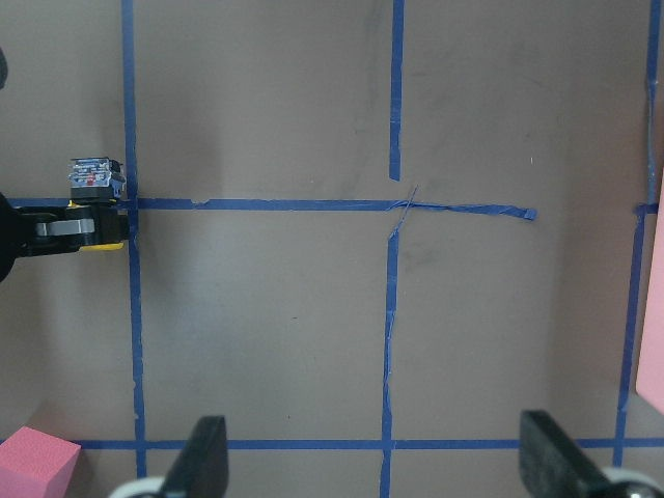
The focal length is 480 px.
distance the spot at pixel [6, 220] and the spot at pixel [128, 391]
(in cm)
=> 22.3 cm.
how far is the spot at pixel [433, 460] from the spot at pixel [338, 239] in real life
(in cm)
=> 24.3 cm.
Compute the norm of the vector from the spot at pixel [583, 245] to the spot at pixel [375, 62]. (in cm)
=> 26.1 cm.
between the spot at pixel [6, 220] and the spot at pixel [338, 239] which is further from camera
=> The spot at pixel [338, 239].
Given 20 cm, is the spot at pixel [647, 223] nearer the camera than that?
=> No.
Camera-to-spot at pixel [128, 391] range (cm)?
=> 46.7 cm.
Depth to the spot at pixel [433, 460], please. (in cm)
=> 48.4 cm.
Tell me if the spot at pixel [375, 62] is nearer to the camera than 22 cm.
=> No.
